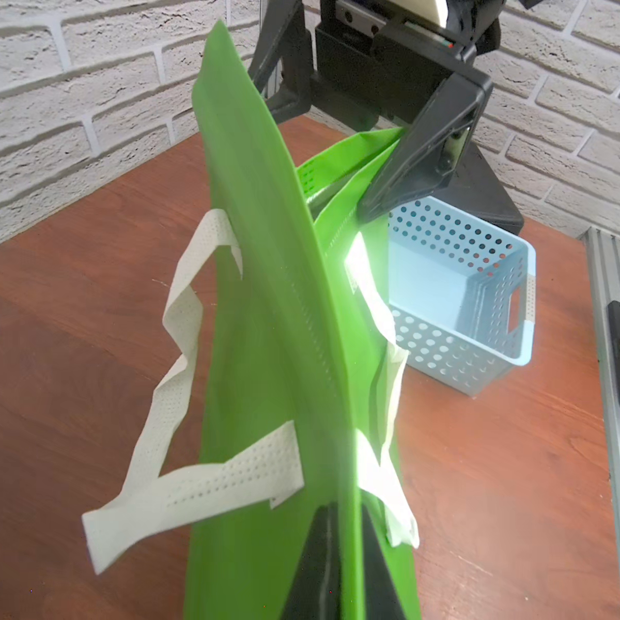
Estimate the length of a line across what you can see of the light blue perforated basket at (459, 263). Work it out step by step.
Physical size ≈ 23.2 cm
Edges: (462, 211), (462, 391)
Size in pixels = 391 - 211 = 180 px
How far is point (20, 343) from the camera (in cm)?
33.0
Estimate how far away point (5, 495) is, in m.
0.259
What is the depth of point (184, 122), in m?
0.597
